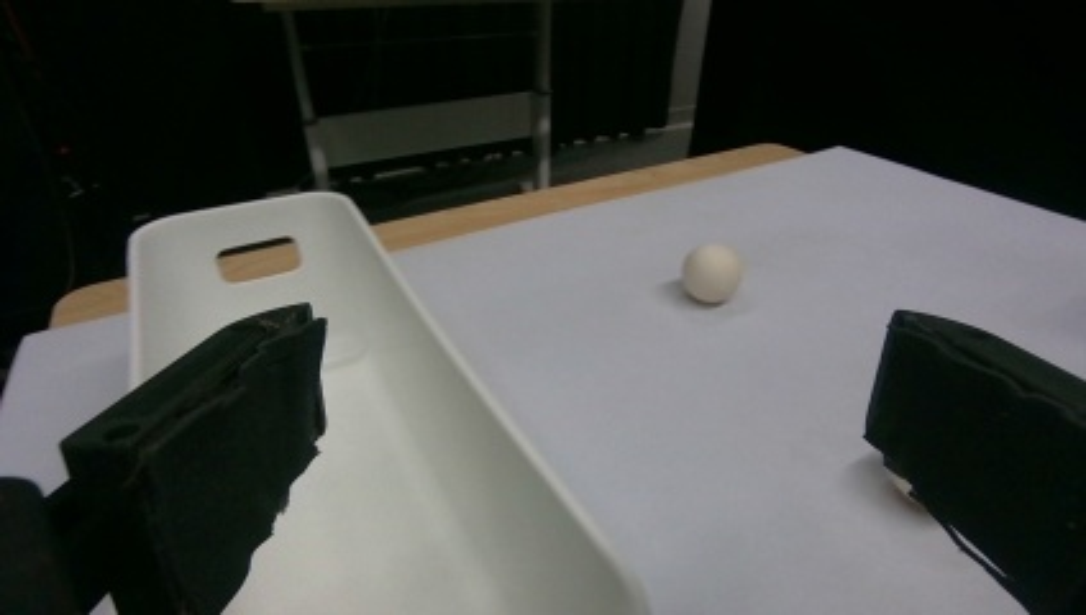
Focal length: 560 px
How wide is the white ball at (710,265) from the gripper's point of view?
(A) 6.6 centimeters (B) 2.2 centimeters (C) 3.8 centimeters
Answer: C
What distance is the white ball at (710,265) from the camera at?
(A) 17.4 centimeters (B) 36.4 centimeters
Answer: B
